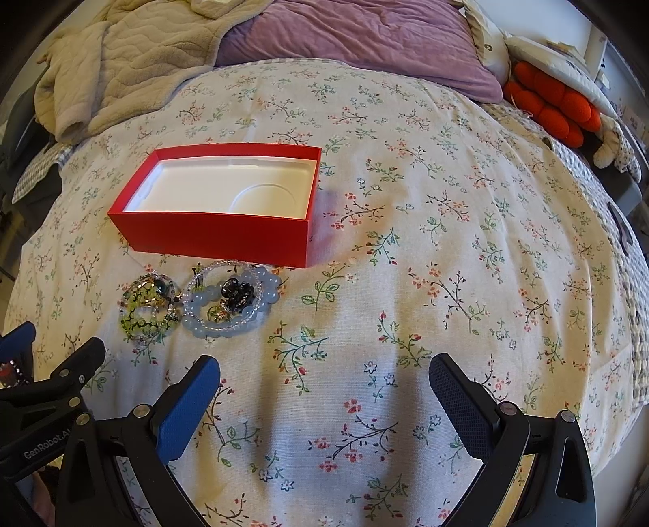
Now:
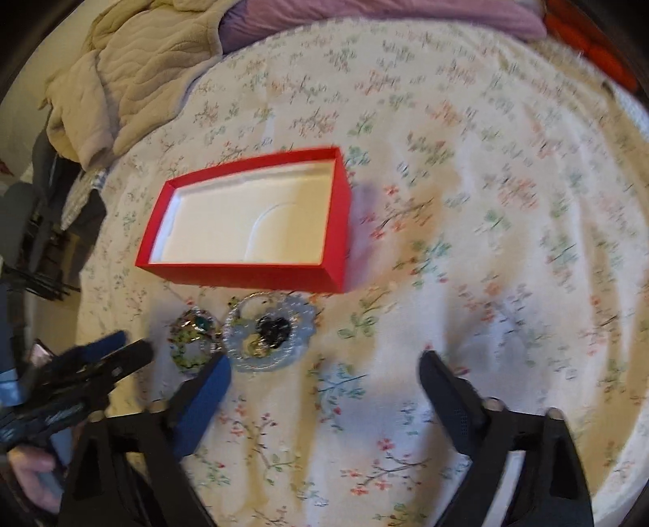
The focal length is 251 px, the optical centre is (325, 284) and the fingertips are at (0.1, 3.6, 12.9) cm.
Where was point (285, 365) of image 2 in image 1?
[245, 331]
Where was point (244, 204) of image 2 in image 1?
[228, 180]
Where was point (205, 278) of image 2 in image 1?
[171, 243]
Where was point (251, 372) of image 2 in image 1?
[208, 337]
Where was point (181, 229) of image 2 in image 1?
[160, 193]
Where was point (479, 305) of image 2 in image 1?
[425, 283]
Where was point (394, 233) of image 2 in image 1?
[352, 226]
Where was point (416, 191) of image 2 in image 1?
[371, 199]
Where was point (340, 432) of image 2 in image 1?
[306, 394]
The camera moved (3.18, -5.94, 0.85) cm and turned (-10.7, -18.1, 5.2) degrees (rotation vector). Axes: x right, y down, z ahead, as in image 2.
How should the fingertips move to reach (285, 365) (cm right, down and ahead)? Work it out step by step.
Same point in image 1: (245, 331)
Lens distortion: small
With the camera's turn undone = (245, 331) rotated by (10.7, 18.1, -5.2) degrees = (330, 285)
Disparity in y = 285 − 365 = -80 px
Pixels from centre = 285 − 284 = 1 px
Depth = (focal length × move down − pixels from centre × move ahead) / disparity = (251 × (-5.94) − 1 × 0.85) / (-80) = (-1490.94 − 0.85) / (-80) = -1491.79 / (-80) = 18.6 cm
Right of the camera ≈ -3.2 cm
Down from the camera ≈ 6.3 cm
Offset = (right, down, depth) − fingertips = (-3.2, 6.3, 18.6) − (0.1, 3.6, 12.9) = (-3.3, 2.7, 5.7) cm
Would the fingertips close on that exact spot? no
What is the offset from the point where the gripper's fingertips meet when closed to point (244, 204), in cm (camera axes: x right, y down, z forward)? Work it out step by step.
Same point in image 1: (228, 180)
Lens distortion: too large to triangulate
Depth ≈ 18.6 cm
Right of the camera ≈ -6.5 cm
Down from the camera ≈ -6.5 cm
Offset = (right, down, depth) − fingertips = (-6.5, -6.5, 18.6) − (0.1, 3.6, 12.9) = (-6.6, -10.1, 5.7) cm
Would the fingertips close on that exact spot? no
